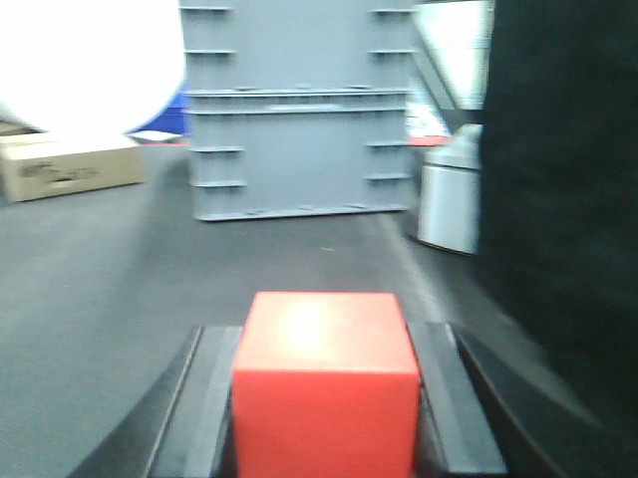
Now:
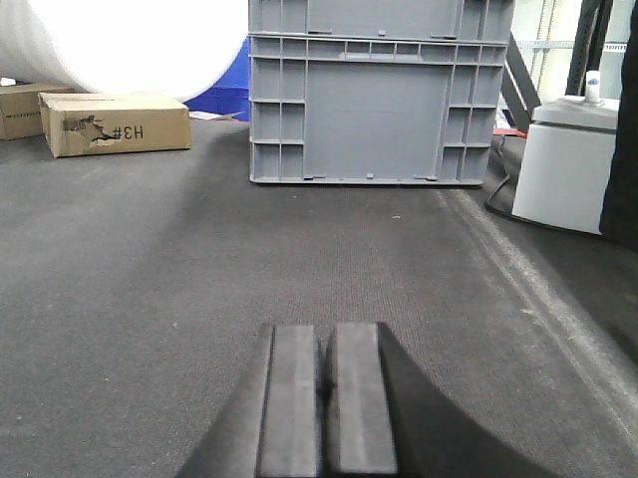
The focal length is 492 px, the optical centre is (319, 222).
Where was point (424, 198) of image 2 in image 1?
[351, 226]
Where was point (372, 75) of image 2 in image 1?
[297, 122]
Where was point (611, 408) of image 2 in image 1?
hidden
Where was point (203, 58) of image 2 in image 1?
[153, 86]
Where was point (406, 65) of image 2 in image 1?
[324, 113]
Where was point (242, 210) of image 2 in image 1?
[188, 253]
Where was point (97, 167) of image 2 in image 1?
[56, 213]
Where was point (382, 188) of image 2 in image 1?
[314, 218]
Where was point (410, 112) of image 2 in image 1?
[333, 151]
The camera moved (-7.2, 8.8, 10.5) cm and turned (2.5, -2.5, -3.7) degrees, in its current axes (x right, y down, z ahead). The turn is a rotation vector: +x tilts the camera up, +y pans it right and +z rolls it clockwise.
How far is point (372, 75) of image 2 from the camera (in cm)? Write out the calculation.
Match in image 1: (297, 122)
Lens distortion: small
With the camera's turn undone = (297, 122) rotated by (-2.5, 2.5, 3.7) degrees = (324, 144)
Disparity in y = 144 - 75 = 69 px
Pixels from centre = 144 - 222 = -78 px
Depth = (focal length × move down - pixels from centre × move ahead) / disparity = (492 × 8.8 - (-78) × 10.5) / 69 = (4329.6 - (-819)) / 69 = 5148.6 / 69 = 74.6 cm
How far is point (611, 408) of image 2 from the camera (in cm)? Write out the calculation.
Match in image 1: hidden, so can't triangulate
Depth ≈ 34.1 cm
